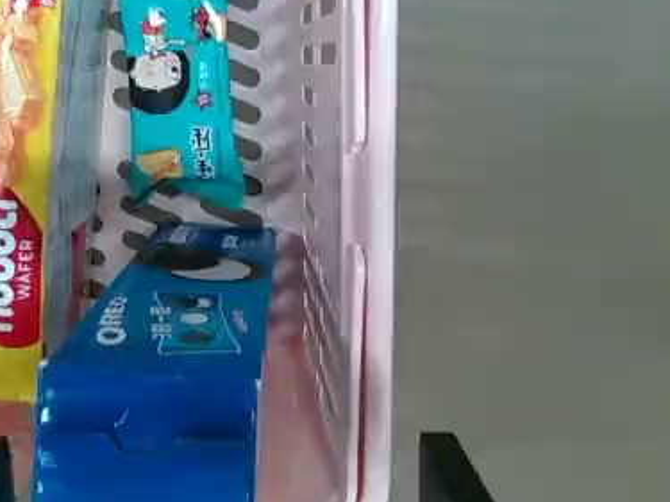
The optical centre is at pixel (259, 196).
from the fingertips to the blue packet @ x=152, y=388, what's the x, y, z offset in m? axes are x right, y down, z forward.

-0.020, -0.003, 0.030

